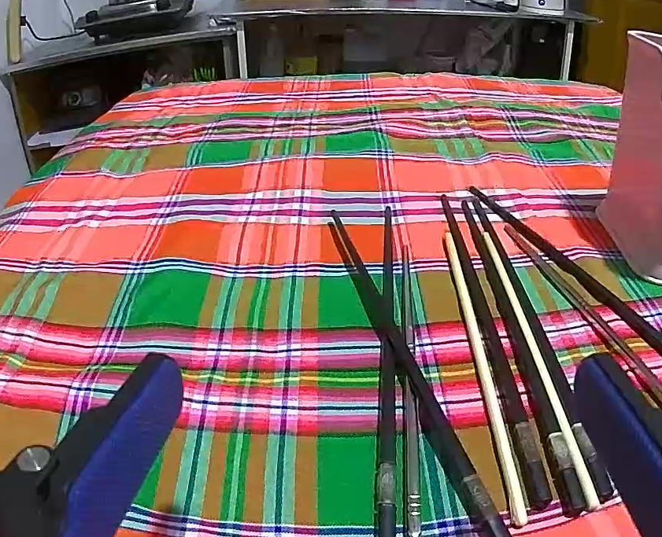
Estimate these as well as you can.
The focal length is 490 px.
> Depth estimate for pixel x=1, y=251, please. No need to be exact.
Pixel x=1, y=251 sits about 30 centimeters away.
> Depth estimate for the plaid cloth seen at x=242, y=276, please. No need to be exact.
The plaid cloth seen at x=242, y=276 sits about 28 centimeters away.
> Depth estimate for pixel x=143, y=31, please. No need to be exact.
Pixel x=143, y=31 sits about 115 centimeters away.
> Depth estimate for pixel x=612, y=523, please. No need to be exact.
Pixel x=612, y=523 sits about 15 centimeters away.
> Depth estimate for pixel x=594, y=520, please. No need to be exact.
Pixel x=594, y=520 sits about 15 centimeters away.
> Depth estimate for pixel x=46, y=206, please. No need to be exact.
Pixel x=46, y=206 sits about 35 centimeters away.
